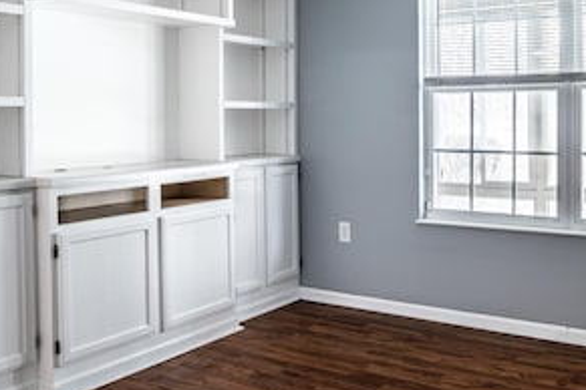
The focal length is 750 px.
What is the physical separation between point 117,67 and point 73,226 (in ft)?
3.65

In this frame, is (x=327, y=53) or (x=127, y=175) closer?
(x=127, y=175)

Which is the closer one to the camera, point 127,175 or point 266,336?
point 127,175

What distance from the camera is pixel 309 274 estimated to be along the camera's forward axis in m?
5.22

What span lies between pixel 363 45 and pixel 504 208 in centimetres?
136

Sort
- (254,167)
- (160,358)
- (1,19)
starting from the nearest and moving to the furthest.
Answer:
(1,19) < (160,358) < (254,167)

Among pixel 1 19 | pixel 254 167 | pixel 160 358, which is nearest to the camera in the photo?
pixel 1 19

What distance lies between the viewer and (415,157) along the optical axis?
470cm

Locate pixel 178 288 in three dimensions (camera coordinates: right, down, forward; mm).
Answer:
(-616, 494, 4057)

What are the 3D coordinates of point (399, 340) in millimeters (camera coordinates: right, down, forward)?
(598, 810, 4313)

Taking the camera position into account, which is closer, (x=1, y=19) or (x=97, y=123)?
(x=1, y=19)

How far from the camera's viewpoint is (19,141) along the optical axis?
11.1ft

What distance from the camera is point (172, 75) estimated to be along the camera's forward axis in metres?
4.53

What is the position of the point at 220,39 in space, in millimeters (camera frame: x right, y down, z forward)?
(-430, -926, 4344)

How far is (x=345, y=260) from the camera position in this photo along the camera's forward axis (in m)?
5.05

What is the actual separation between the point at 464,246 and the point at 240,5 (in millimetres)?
2149

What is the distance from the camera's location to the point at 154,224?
3.87 m

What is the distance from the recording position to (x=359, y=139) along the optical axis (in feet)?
16.1

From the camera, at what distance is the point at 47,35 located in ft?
12.3

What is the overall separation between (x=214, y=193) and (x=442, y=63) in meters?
1.63

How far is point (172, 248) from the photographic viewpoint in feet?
13.1

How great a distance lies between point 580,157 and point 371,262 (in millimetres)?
1471

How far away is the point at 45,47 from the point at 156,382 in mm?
1758
